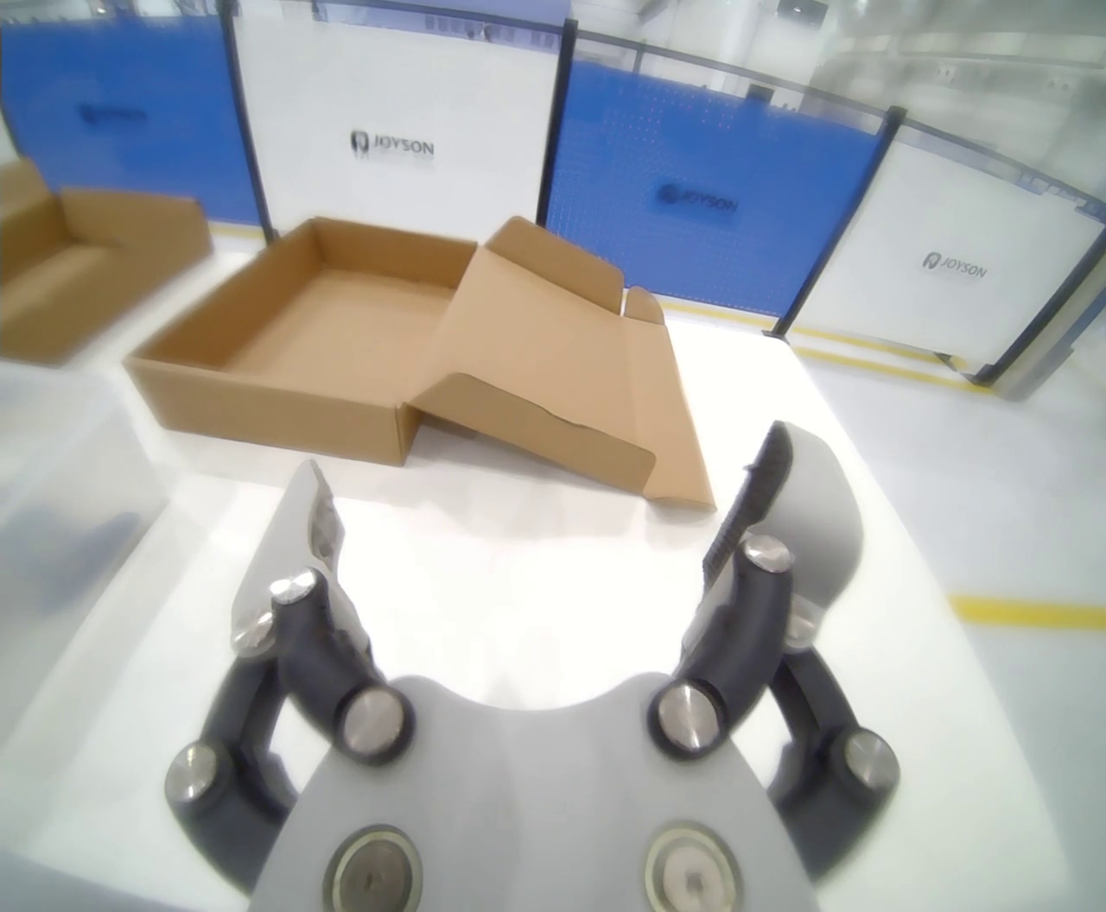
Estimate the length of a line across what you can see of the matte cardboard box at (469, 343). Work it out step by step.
Physical span ≈ 48.9 cm
Edge pixels: (197, 305), (678, 372)
Apparent span = √((678 - 197)² + (372 - 305)²) = 486 px
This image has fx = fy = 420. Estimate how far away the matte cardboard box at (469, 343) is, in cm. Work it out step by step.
Depth = focal length × physical span / apparent span = 420 × 48.9 / 486 = 42.3 cm
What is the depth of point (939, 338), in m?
2.58
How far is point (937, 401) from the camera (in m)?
2.41
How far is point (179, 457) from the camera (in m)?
0.31
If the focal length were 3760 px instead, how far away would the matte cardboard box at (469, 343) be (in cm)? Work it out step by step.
Depth = focal length × physical span / apparent span = 3760 × 48.9 / 486 = 378.3 cm
